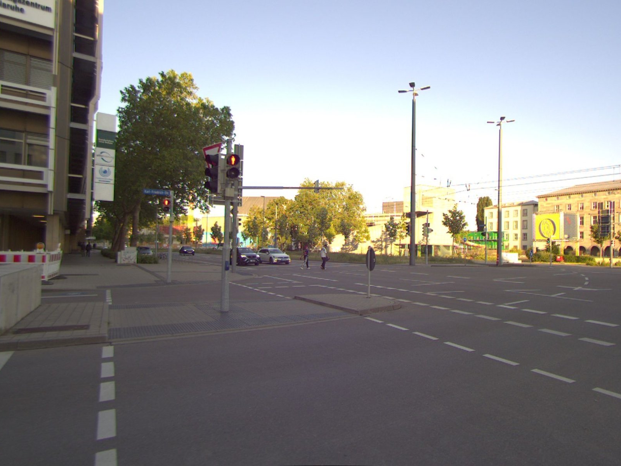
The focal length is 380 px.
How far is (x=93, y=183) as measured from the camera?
929 inches

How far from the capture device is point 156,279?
1576cm

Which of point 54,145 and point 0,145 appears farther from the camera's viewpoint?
point 0,145

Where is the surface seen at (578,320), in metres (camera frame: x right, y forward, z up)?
(5.29, 7.27, -1.65)

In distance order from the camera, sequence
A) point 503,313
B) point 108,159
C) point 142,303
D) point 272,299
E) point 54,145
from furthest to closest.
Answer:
point 108,159
point 54,145
point 272,299
point 142,303
point 503,313

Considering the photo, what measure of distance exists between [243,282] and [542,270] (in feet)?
56.3

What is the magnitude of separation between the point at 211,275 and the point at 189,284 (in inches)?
157

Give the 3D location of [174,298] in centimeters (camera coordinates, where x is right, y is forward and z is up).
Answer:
(-335, 961, -156)

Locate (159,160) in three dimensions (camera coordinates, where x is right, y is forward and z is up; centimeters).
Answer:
(-1178, 3052, 542)

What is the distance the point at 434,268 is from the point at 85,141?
73.3ft

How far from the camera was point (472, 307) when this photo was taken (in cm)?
860

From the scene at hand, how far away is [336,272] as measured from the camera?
2056 centimetres

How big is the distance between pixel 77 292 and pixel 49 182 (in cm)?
1126

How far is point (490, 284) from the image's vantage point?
45.1 ft

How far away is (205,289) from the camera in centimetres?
1215

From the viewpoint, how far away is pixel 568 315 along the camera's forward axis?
25.5 ft

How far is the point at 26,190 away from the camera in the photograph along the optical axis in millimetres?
21383

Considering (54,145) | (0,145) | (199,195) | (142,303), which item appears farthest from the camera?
(199,195)

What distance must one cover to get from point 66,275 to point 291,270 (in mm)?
11270

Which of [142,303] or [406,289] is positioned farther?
[406,289]

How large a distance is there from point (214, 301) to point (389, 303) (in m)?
4.17

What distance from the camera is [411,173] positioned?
104ft

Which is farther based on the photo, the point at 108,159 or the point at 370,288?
the point at 108,159
